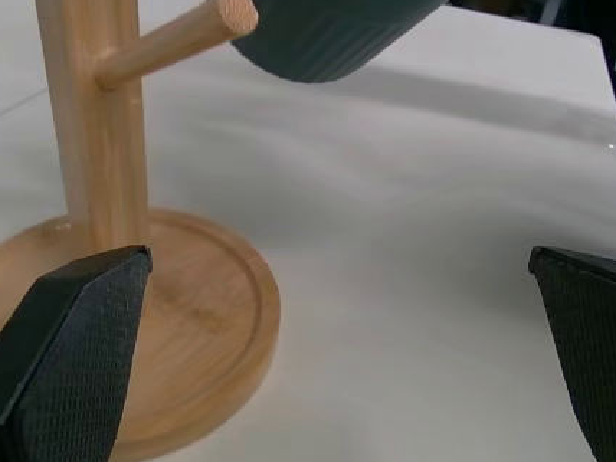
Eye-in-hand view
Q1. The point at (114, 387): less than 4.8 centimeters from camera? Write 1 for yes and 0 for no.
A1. 0

